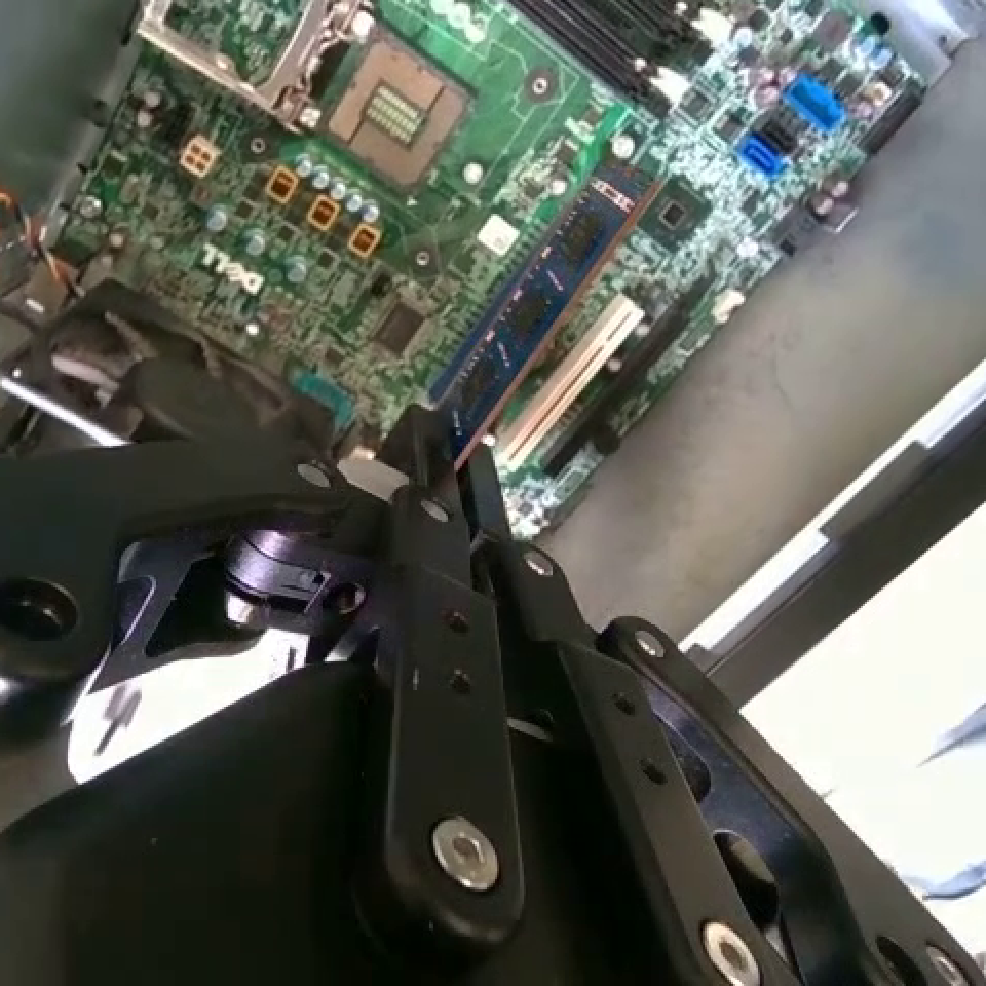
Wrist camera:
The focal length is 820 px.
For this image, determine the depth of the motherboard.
Approximately 316 millimeters
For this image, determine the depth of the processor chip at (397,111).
Approximately 298 millimeters
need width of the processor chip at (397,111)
Approximately 39 millimeters
